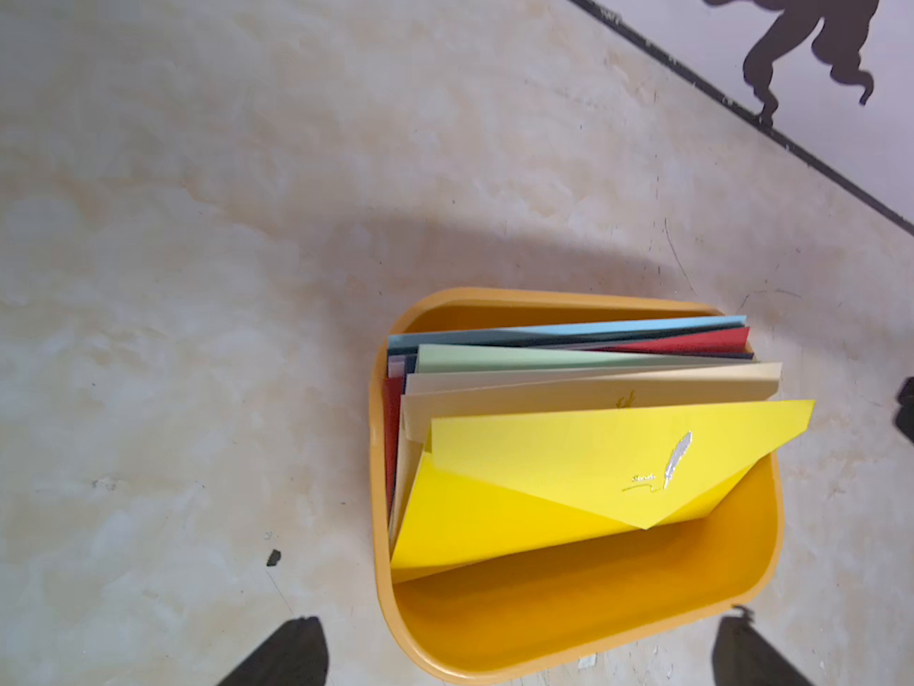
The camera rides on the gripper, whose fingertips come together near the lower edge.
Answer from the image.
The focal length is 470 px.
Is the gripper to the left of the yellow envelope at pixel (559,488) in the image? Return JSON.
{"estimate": true}

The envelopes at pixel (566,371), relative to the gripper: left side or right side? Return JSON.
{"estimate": "right"}

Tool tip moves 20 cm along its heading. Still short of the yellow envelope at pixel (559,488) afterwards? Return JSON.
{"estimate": false}

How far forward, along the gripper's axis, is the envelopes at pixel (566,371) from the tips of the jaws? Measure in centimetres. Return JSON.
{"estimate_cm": 13.1}

